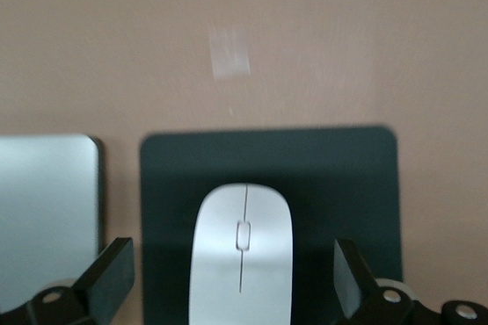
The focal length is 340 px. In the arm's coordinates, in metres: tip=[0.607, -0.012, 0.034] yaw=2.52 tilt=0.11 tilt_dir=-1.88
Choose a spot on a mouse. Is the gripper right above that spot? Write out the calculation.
Mouse: pixel (240, 285)
Spot straight below the gripper: (237, 234)
Error right in the picture ≈ 0.001 m
Error up in the picture ≈ -0.025 m
Picture right, in the arm's axes = (cos(yaw), sin(yaw)) = (cos(2.52), sin(2.52)) = (-0.813, 0.582)
Picture up, in the arm's axes = (-sin(yaw), cos(yaw)) = (-0.582, -0.813)
Move = error right × picture right + error up × picture up = 0.001 × (-0.813, 0.582) + (-0.025) × (-0.582, -0.813) = (0.014, 0.021) m
Goal = tip + move = (0.607, -0.012) + (0.014, 0.021) = (0.621, 0.009) m
Length of the move = √(0.014² + 0.021²) = 0.025 m
Lined up (within 0.02 m)? 0.025 ≥ 0.02, so no
